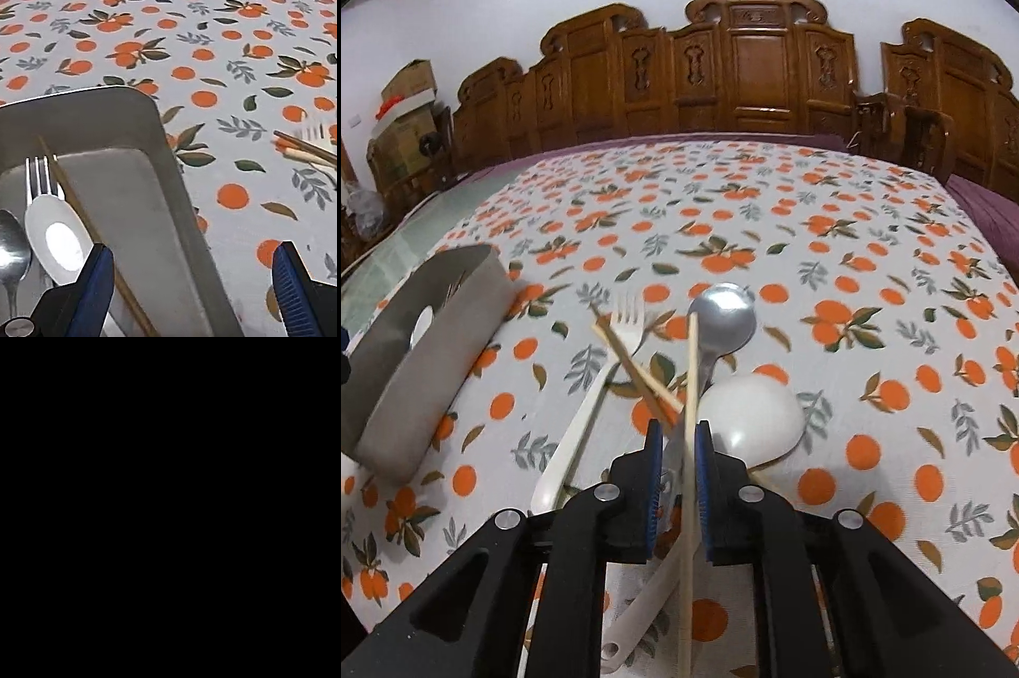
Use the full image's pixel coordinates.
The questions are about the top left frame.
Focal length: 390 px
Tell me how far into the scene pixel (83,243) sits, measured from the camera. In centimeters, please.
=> 20.8 centimeters
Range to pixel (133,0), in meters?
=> 0.454 meters
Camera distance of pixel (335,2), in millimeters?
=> 479 millimeters
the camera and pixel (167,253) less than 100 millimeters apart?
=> no
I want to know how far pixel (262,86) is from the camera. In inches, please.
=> 13.3 inches
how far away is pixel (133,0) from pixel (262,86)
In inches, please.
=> 8.6 inches
